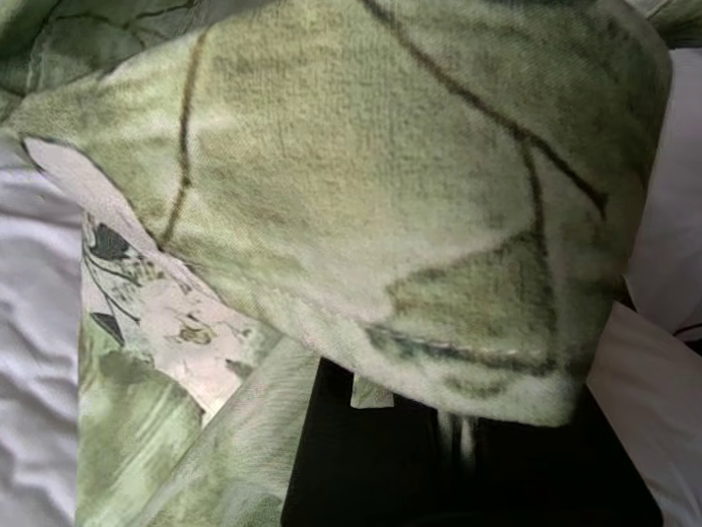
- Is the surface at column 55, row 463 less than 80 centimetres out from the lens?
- yes
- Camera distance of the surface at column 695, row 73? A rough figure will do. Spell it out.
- ninety-seven centimetres
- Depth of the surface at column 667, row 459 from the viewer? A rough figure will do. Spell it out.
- fifty-three centimetres
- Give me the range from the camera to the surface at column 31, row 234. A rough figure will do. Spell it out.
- fifty-four centimetres
